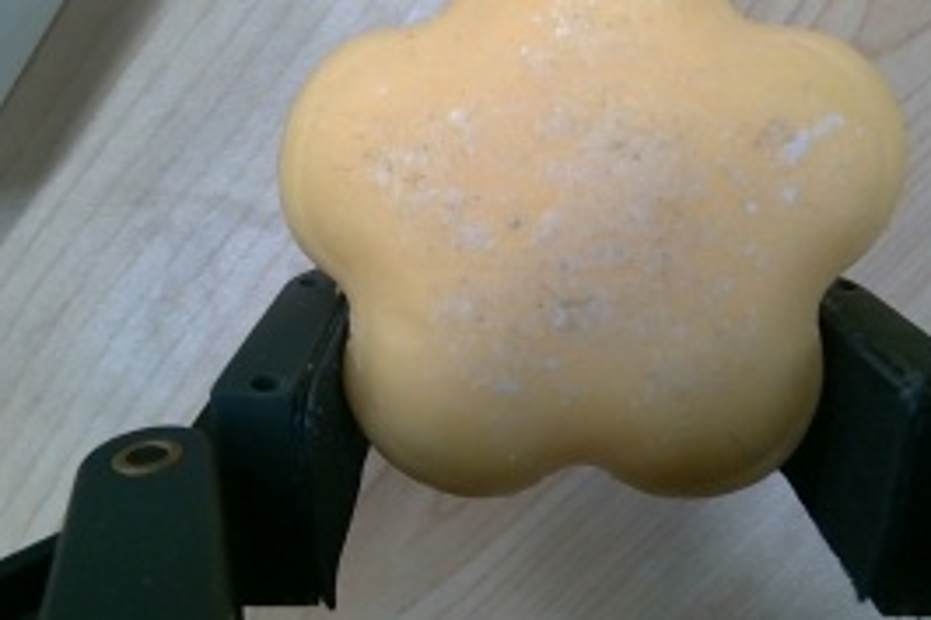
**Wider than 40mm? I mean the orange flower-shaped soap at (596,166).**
yes

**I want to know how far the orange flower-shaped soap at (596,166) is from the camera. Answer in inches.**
2.8in

